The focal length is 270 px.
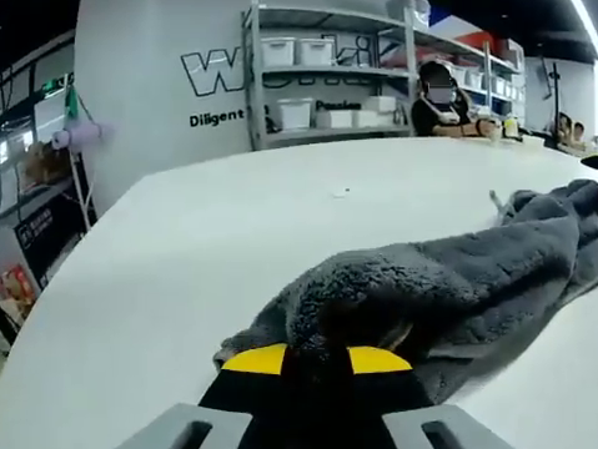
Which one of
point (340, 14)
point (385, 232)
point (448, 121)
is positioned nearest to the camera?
point (385, 232)

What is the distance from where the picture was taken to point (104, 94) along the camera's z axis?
68.10 inches

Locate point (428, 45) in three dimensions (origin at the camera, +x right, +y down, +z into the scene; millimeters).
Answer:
(1629, -2331, 2537)

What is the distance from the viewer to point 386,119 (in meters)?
2.340

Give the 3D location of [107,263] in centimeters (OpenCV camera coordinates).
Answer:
(-25.0, 4.9, 27.7)

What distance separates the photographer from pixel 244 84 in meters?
2.309

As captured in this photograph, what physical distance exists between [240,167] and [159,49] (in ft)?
7.234

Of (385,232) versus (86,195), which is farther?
(86,195)

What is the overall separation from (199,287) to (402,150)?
0.787m

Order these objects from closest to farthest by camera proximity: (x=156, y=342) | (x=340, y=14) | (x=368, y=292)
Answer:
1. (x=368, y=292)
2. (x=156, y=342)
3. (x=340, y=14)

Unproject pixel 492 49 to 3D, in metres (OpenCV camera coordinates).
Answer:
(3.530, -3.324, 3.106)

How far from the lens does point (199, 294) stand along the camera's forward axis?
21.7cm

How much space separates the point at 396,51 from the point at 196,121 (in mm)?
2476

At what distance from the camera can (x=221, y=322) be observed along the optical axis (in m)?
0.185

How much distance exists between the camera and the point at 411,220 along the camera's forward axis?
316 mm

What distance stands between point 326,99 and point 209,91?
4.062ft

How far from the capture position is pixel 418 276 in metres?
0.113

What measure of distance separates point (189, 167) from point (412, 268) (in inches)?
34.43

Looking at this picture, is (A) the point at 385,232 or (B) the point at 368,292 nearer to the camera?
(B) the point at 368,292

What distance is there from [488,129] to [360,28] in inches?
80.37

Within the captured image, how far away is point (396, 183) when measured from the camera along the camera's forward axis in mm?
463

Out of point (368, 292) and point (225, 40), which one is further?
point (225, 40)

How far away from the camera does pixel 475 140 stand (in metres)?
1.115
